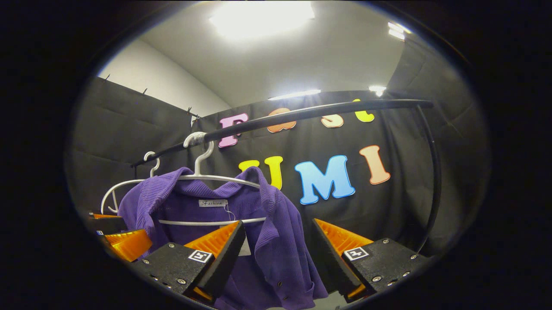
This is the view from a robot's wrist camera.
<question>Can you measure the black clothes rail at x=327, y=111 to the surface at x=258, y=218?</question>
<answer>Close to 9.7 inches.</answer>
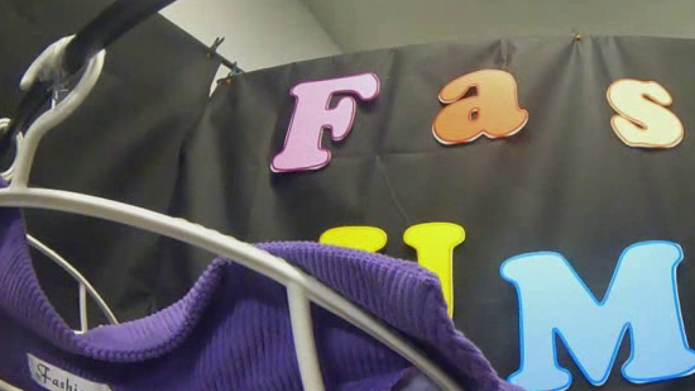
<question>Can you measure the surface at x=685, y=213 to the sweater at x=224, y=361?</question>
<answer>Close to 32.8 inches.</answer>
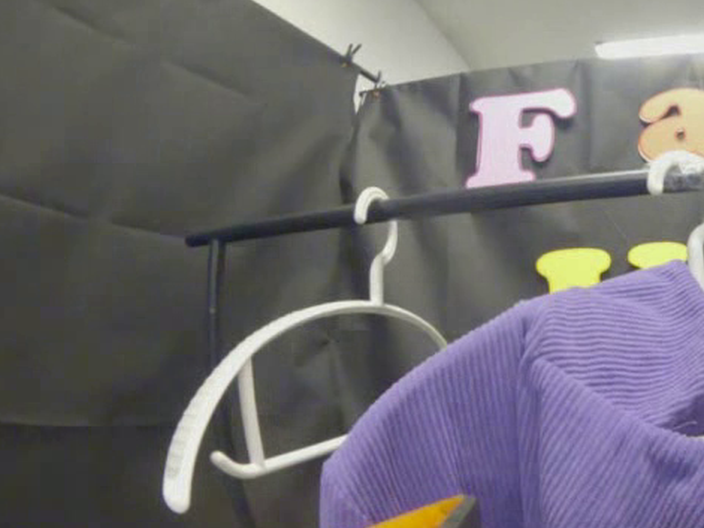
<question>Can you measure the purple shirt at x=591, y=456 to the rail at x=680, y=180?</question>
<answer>Close to 7.5 inches.</answer>
